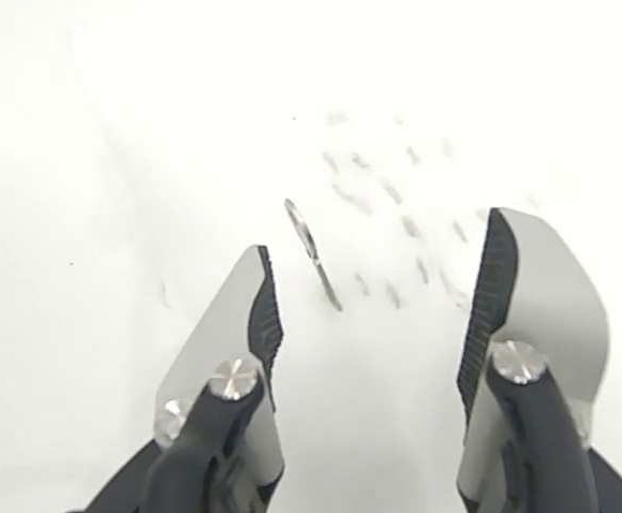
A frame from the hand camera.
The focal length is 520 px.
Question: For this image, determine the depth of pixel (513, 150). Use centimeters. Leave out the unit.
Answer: 17.0

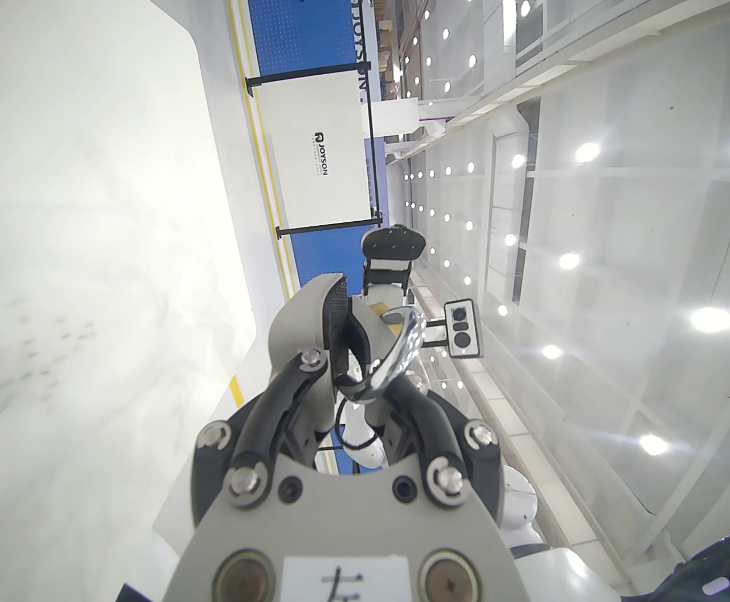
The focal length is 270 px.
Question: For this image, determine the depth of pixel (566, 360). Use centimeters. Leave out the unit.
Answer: 488.7

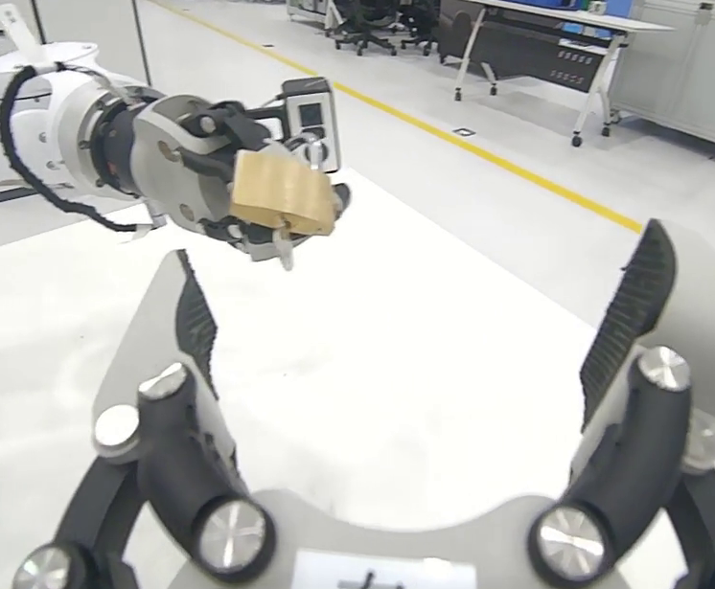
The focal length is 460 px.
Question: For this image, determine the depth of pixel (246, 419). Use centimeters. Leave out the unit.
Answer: 42.5

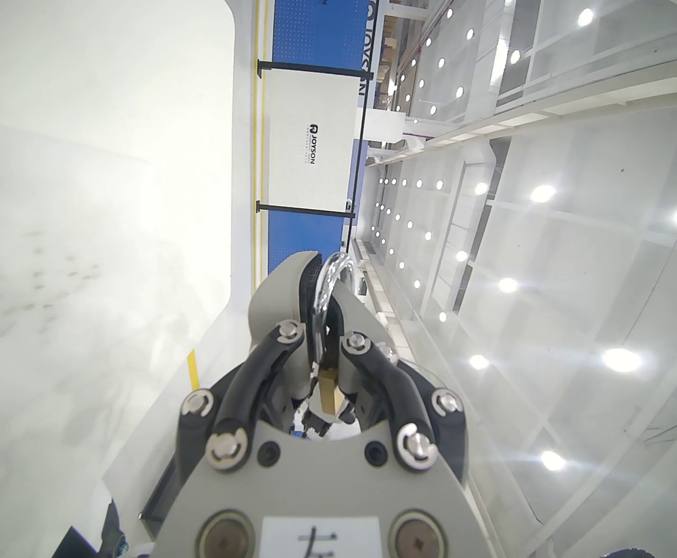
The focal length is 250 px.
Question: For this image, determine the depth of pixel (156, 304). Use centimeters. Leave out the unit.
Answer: 33.7

